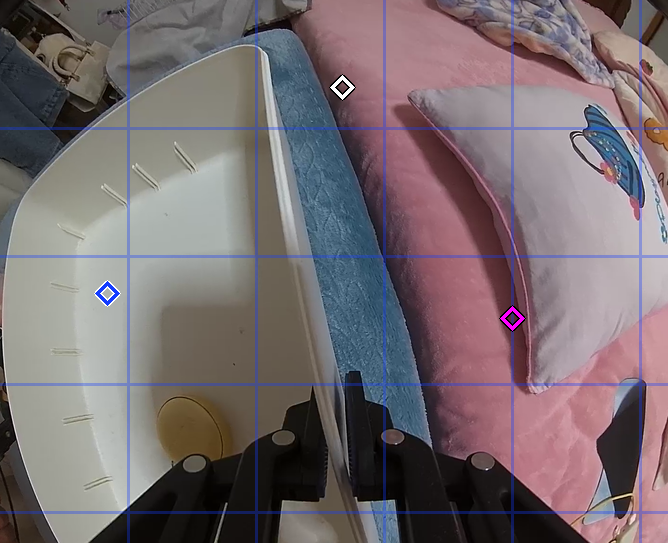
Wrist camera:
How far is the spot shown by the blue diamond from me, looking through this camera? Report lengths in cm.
Close to 18.7 cm.

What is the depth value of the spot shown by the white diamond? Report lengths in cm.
39.1 cm from the camera.

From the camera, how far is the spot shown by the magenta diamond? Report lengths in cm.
28.1 cm, roughly.

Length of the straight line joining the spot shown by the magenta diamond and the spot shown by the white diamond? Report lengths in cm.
Approximately 40.5 cm.

